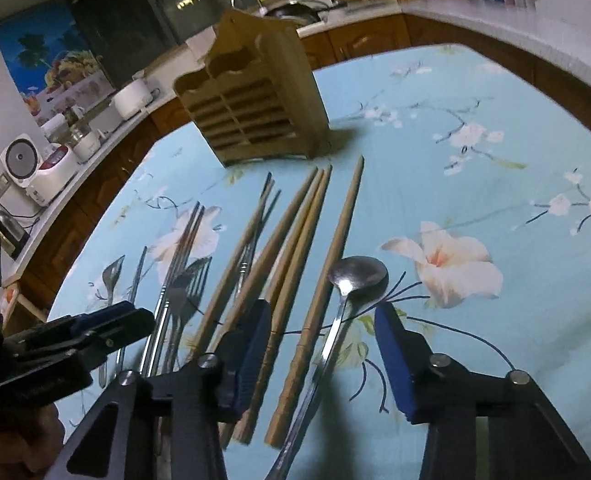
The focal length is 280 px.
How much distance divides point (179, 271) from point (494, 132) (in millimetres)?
324

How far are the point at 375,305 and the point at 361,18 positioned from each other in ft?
4.173

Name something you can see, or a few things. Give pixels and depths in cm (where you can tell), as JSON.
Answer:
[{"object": "steel spoon", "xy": [359, 275], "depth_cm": 16.5}, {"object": "kitchen counter", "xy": [475, 12]}, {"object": "bamboo chopstick", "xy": [338, 250], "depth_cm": 18.8}]

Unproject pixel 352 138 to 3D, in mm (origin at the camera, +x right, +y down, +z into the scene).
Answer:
(59, -106, 279)

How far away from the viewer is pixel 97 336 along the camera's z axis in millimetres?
131

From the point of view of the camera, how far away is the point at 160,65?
1.596 meters

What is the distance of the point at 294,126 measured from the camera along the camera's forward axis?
0.872ft

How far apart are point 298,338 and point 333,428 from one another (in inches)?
2.26

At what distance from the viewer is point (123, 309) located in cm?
16.0

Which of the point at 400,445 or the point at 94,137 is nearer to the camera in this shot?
the point at 400,445

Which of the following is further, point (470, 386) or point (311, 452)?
point (311, 452)

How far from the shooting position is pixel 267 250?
21.3cm

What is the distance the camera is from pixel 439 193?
18.3 centimetres

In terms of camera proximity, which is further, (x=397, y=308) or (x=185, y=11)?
(x=185, y=11)

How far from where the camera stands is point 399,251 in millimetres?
168

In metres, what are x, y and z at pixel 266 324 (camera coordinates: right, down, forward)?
(-0.012, 0.035, 0.114)

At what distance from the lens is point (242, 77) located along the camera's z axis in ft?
0.776

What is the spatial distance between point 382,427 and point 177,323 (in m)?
0.170
